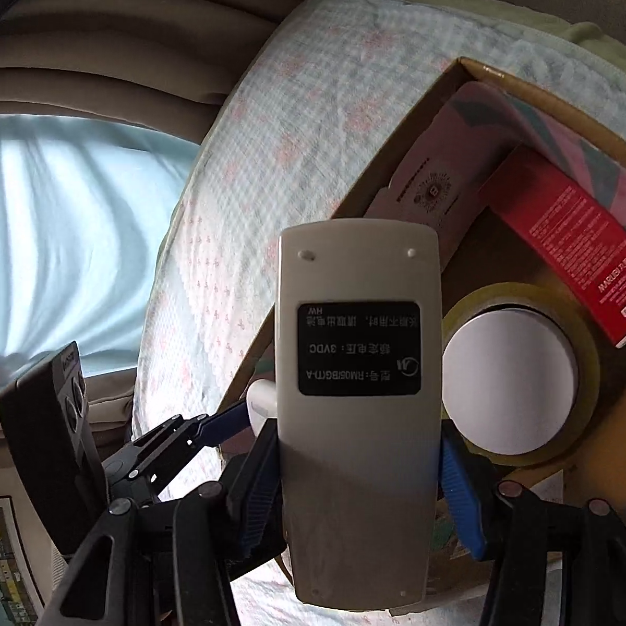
The real width of the grey remote control at (357, 407) is roughly 5.2cm.
A string stretched from the grey remote control at (357, 407) to the yellowish tape roll at (588, 377) would measure 10.2cm.
From where the picture was taken, the grey remote control at (357, 407) is about 9.8cm away.
Along the camera's viewing axis, the yellowish tape roll at (588, 377) is 11.2cm out.
Measured from the camera, the red carton at (586, 245) is 11.2cm away.
